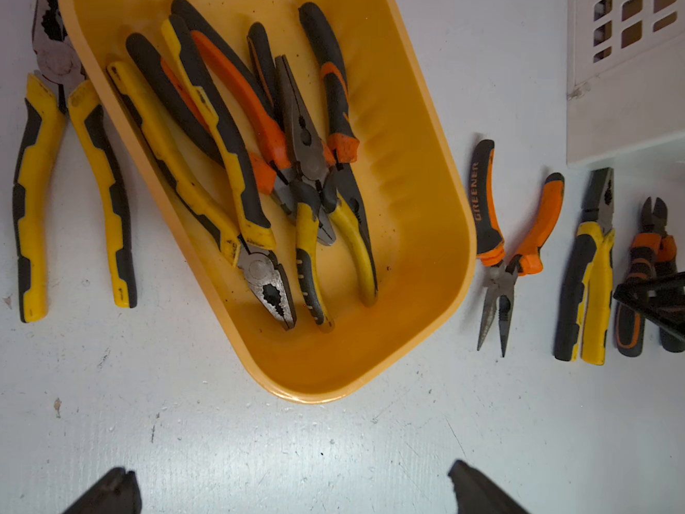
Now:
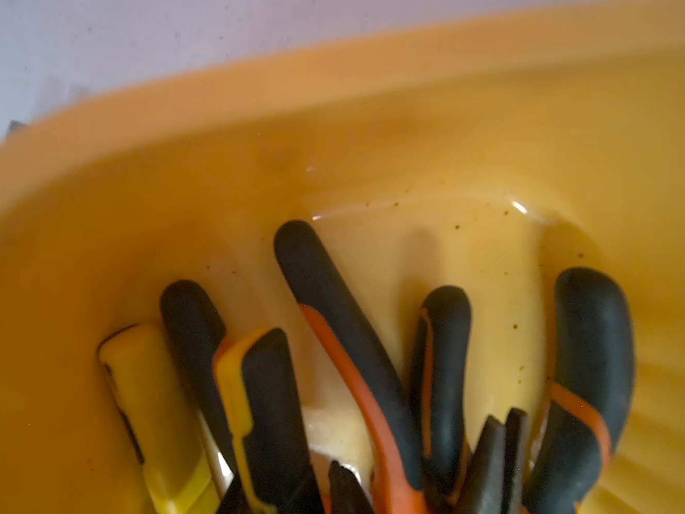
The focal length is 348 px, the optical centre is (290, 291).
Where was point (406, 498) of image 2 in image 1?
[267, 118]
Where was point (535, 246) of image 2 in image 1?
[291, 14]
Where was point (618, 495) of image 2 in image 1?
[364, 113]
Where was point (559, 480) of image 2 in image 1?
[333, 105]
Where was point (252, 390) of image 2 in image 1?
[177, 29]
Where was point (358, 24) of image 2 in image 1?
out of view
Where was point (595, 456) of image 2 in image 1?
[339, 84]
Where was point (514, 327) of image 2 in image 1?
[297, 55]
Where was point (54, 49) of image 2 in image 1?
out of view
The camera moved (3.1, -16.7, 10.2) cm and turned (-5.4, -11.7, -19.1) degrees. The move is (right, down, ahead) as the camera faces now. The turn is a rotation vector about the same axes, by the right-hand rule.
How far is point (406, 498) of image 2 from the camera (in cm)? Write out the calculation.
In image 1: (267, 118)
Lens distortion: small, but non-square pixels can throw off triangulation
Estimated depth ≈ 9.8 cm
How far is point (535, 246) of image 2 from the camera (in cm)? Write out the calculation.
In image 1: (291, 14)
Lens distortion: small, but non-square pixels can throw off triangulation
Estimated depth ≈ 10.7 cm
